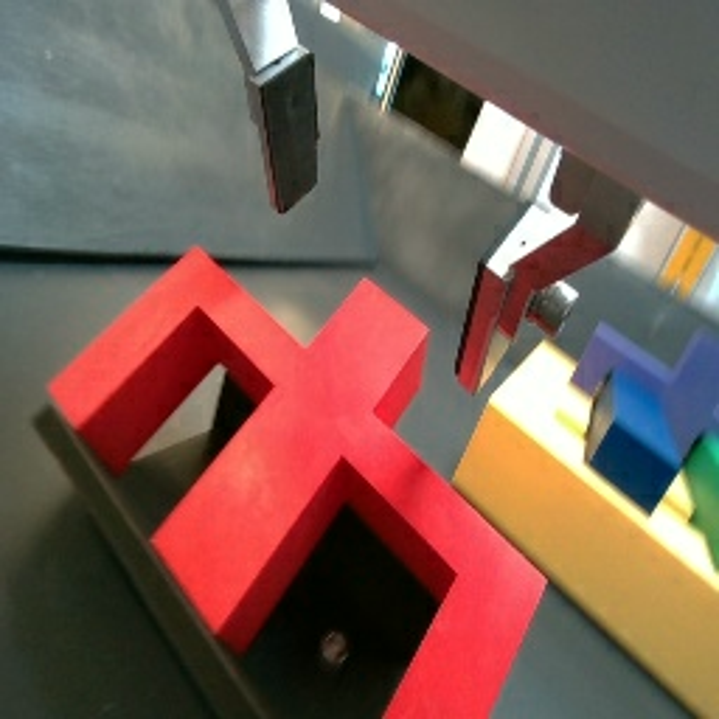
The depth of the spot at pixel <490, 509> is 11 inches.
The range from the camera to the spot at pixel <535, 450> is 10 inches.
The camera sees the spot at pixel <419, 178> at a depth of 24 inches.
